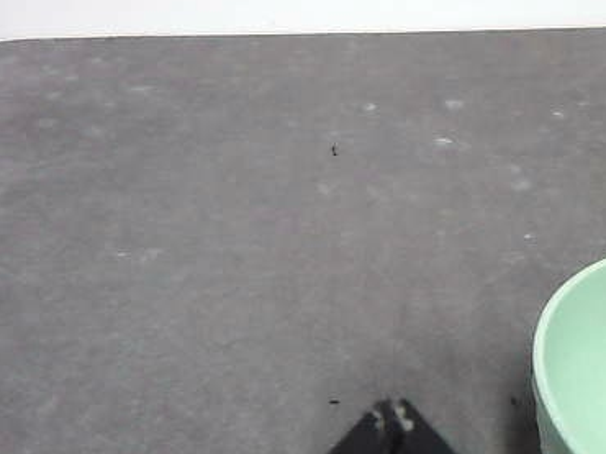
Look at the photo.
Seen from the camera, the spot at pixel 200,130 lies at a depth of 560 mm.
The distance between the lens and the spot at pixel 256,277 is 387 mm.
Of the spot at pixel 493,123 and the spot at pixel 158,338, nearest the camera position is the spot at pixel 158,338.
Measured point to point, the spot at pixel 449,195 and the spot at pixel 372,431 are 351 mm apart.
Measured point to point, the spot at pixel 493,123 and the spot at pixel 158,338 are 312 mm apart.
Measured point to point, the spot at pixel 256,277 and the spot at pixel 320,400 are 99 mm apart.
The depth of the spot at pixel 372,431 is 113 mm.
